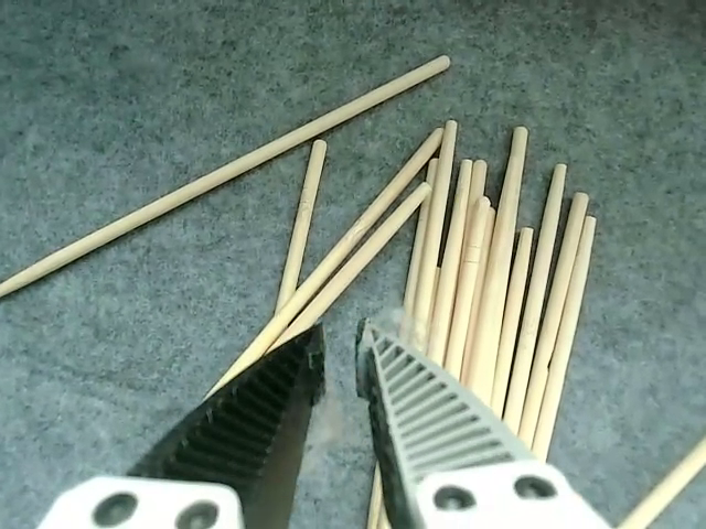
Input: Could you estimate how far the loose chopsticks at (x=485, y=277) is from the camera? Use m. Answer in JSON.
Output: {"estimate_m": 0.178}
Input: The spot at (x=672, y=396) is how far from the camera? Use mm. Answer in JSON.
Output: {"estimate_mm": 184}
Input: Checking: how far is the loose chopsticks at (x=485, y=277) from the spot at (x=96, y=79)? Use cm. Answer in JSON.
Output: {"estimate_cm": 15.9}
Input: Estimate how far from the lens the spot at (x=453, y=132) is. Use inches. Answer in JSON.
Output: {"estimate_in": 7.3}
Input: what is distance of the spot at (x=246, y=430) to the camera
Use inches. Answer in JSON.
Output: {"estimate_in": 3.7}
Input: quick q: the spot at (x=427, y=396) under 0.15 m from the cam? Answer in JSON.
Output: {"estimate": true}
